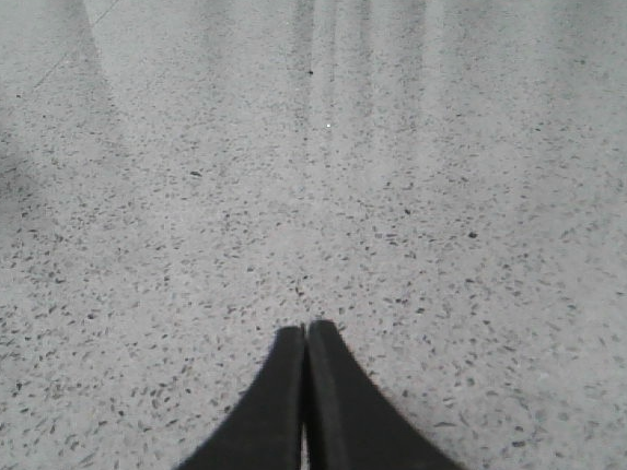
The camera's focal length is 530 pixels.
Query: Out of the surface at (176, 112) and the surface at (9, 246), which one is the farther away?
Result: surface at (176, 112)
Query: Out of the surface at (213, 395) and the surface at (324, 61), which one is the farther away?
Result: surface at (324, 61)
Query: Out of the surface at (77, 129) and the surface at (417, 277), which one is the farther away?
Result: surface at (77, 129)
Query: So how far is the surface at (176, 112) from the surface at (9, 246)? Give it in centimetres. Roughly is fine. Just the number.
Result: 12
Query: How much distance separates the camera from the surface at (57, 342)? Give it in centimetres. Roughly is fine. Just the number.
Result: 18
